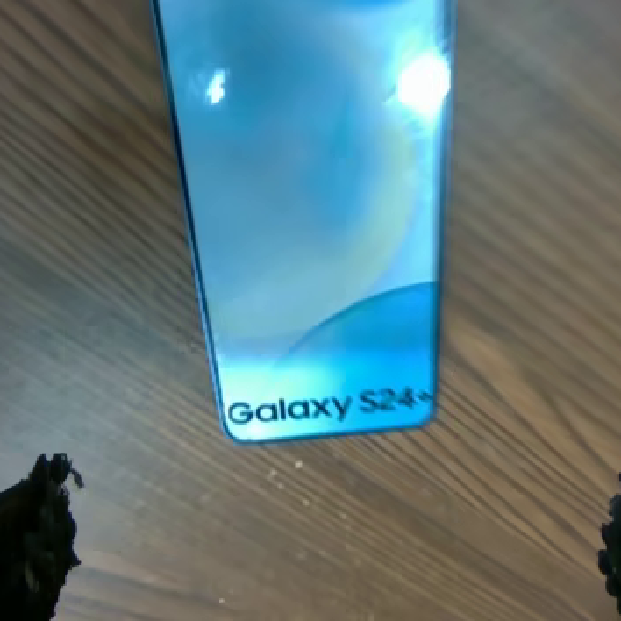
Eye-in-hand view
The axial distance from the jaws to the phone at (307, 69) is 9.2 cm.
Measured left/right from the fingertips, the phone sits 1.0 cm left.
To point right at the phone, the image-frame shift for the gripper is up.
